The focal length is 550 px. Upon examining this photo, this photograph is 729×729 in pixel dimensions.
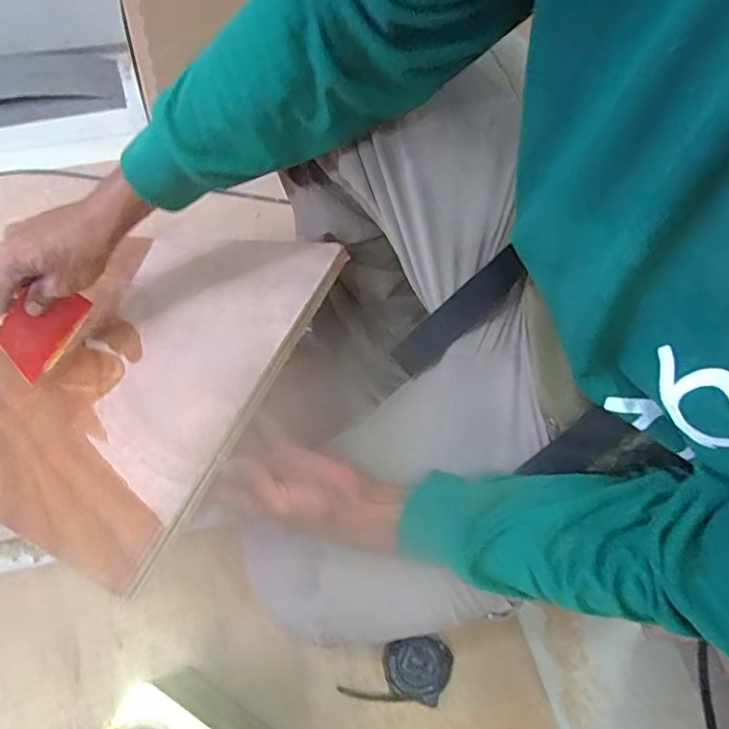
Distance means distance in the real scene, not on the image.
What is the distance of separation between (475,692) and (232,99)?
2.156ft

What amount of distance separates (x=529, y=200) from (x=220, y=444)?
11.45 inches

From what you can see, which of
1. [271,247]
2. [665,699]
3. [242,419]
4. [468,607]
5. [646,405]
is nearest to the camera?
[646,405]

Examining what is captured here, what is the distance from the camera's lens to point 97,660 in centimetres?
57.8

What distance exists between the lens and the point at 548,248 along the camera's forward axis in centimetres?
39.5

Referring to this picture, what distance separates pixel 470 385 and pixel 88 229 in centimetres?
36.2

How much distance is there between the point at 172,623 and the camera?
613mm

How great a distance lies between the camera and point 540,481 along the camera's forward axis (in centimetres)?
45.9

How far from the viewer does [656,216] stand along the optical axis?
0.965ft

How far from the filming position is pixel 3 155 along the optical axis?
87.0cm

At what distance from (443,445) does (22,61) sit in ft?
3.32

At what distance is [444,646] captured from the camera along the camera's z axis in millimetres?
635

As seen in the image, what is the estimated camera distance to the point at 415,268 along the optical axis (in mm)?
497

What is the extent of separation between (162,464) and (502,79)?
1.387ft

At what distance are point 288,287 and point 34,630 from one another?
1.631 ft

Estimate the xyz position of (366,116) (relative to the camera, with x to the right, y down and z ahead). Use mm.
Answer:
(-3, -183, 422)

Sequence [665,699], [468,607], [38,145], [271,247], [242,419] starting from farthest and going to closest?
[38,145]
[665,699]
[271,247]
[468,607]
[242,419]

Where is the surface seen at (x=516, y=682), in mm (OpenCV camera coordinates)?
(171, 372, 651)

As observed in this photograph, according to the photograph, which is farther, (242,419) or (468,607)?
(468,607)

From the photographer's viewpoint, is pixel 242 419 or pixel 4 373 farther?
pixel 4 373

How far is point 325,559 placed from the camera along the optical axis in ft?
1.66

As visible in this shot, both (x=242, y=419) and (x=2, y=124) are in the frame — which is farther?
(x=2, y=124)

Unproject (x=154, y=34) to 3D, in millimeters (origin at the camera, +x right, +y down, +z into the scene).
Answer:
(-301, -464, 760)
